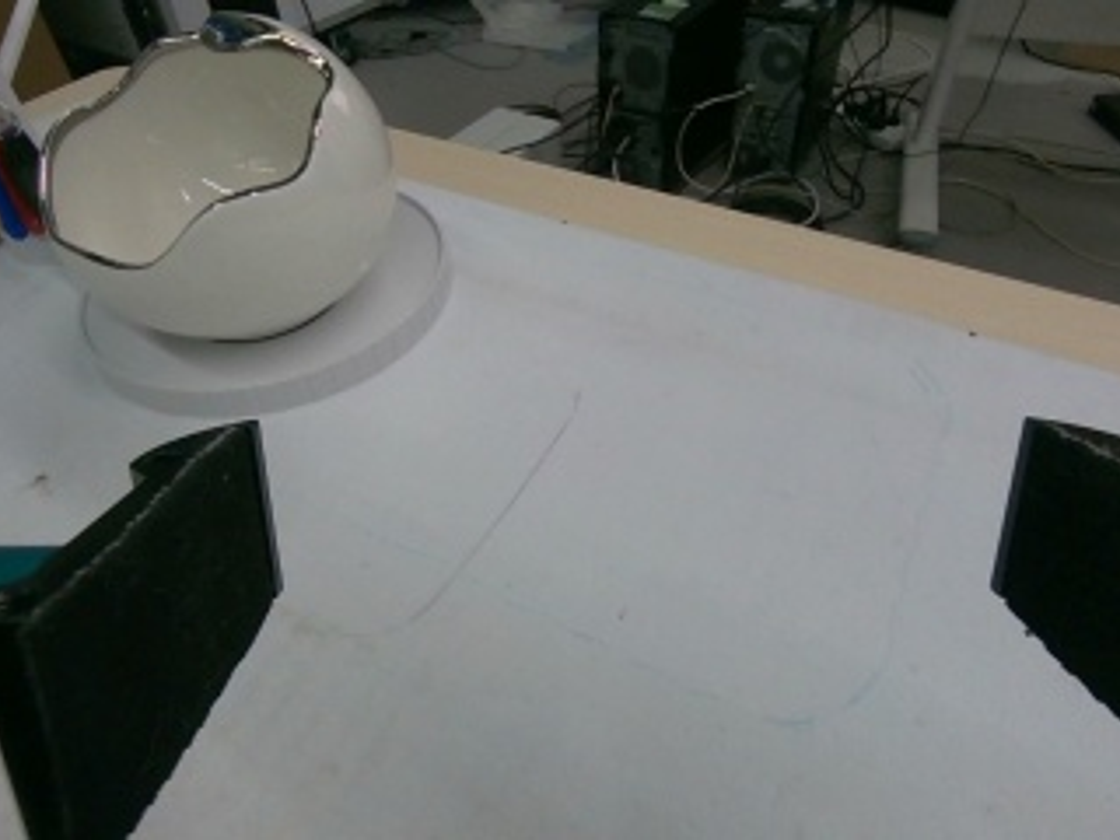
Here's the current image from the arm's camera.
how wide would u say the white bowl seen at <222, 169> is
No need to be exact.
Approximately 13 centimeters
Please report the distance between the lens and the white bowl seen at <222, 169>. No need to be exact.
Approximately 35 centimeters
